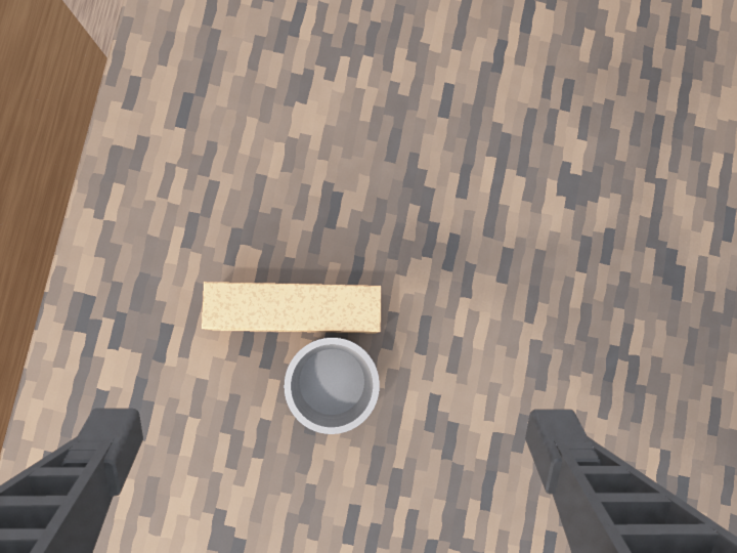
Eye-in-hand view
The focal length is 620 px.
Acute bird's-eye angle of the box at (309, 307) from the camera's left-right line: 1 deg
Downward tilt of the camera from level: 83 deg
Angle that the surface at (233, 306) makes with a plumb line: 90 deg
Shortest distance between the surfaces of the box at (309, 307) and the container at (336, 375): 0.5cm
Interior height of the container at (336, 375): 4.3cm
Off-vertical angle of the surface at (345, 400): 90 deg
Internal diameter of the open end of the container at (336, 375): 5.1cm
